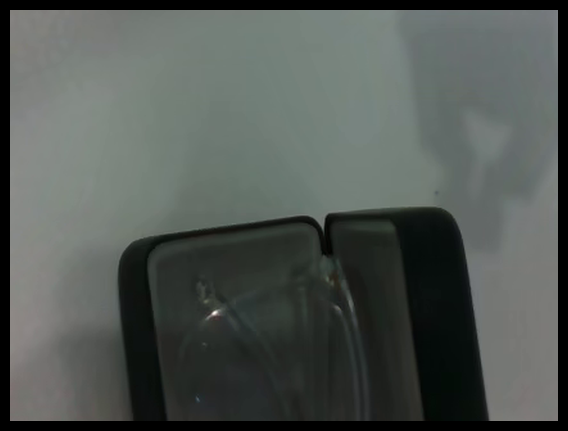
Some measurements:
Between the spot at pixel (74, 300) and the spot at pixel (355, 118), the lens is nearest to the spot at pixel (74, 300).
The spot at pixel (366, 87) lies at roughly 27.4 centimeters from the camera.
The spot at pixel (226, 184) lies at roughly 24.3 centimeters from the camera.
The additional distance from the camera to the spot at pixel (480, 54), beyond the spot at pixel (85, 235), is 8.5 centimeters.
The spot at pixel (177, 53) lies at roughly 23.7 centimeters from the camera.
